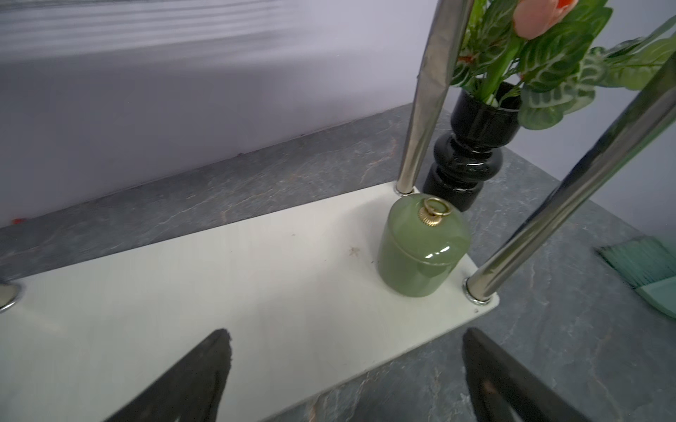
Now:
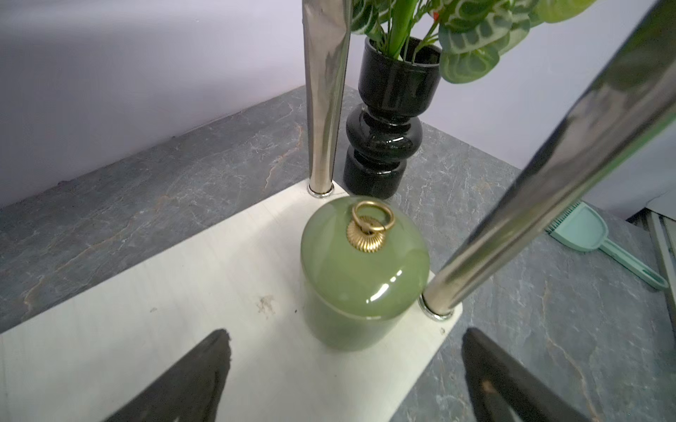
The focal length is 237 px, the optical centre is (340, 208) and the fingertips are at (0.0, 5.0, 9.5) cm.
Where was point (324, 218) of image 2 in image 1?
[404, 203]
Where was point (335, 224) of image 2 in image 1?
[411, 207]
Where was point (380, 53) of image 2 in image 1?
[472, 97]
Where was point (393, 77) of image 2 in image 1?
[480, 116]
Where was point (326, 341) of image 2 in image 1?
[388, 282]
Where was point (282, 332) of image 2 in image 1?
[362, 271]
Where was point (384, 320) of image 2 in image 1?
[430, 276]
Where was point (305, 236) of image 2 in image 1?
[390, 212]
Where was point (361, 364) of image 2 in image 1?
[408, 306]
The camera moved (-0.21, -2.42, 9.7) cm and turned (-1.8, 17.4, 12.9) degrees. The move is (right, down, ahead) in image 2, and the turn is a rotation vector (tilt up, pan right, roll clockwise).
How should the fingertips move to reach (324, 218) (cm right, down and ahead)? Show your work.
In image 1: (404, 203)
Lens distortion: small
With the camera's turn undone = (404, 203) rotated by (1.8, -17.4, -12.9) degrees = (328, 190)
Disparity in y = 190 - 218 = -28 px
Pixels from centre = 190 - 208 = -18 px
Depth = (focal length * move down - pixels from centre * move ahead) / disparity = (237 * (-2.42) - (-18) * 9.7) / (-28) = (-573.54 - (-174.6)) / (-28) = -398.94 / (-28) = 14.2 cm
Right of the camera = (x - centre x) * depth / focal length = (324 - 340) * 14.2 / 237 = -1.0 cm
Down from the camera = (y - centre y) * depth / focal length = (218 - 208) * 14.2 / 237 = 0.6 cm
From the fingertips = (right, down, depth) - fingertips = (-1.0, 0.6, 14.2) - (0.0, 5.0, 9.5) = (-1.0, -4.4, 4.7) cm
Between the fingers? no
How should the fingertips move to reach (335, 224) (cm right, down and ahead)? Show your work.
In image 1: (411, 207)
Lens distortion: small
With the camera's turn undone = (411, 207) rotated by (1.8, -17.4, -12.9) degrees = (335, 192)
Disparity in y = 192 - 224 = -32 px
Pixels from centre = 192 - 208 = -16 px
Depth = (focal length * move down - pixels from centre * move ahead) / disparity = (237 * (-2.42) - (-16) * 9.7) / (-32) = (-573.54 - (-155.2)) / (-32) = -418.34 / (-32) = 13.1 cm
Right of the camera = (x - centre x) * depth / focal length = (335 - 340) * 13.1 / 237 = -0.3 cm
Down from the camera = (y - centre y) * depth / focal length = (224 - 208) * 13.1 / 237 = 0.9 cm
From the fingertips = (right, down, depth) - fingertips = (-0.3, 0.9, 13.1) - (0.0, 5.0, 9.5) = (-0.3, -4.1, 3.6) cm
Between the fingers? no
